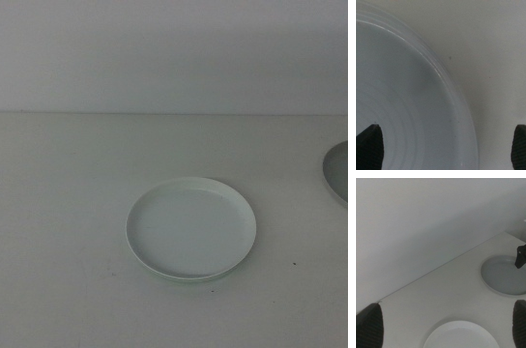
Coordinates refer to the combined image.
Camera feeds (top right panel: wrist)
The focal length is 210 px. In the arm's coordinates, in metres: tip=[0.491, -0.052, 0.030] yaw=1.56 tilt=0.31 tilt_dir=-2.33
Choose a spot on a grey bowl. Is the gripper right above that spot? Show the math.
Grey bowl: at (356, 95)
Going straight down, the gripper lands at: (453, 129)
Error right in the picture ≈ -0.070 m
Error up in the picture ≈ 0.018 m
Picture right, in the arm's axes = (cos(yaw), sin(yaw)) = (cos(1.56), sin(1.56)) = (0.011, 1.000)
Picture up, in the arm's axes = (-sin(yaw), cos(yaw)) = (-1.000, 0.011)
Move = error right · picture right + error up · picture up = -0.070 · (0.011, 1.000) + 0.018 · (-1.000, 0.011) = (-0.019, -0.070) m
Goal = tip + move = (0.491, -0.052) + (-0.019, -0.070) = (0.472, -0.122) m
Length of the move = √((-0.019)² + (-0.070)²) = 0.073 m
Lined up (within 0.02 m)? 0.073 ≥ 0.02, so no
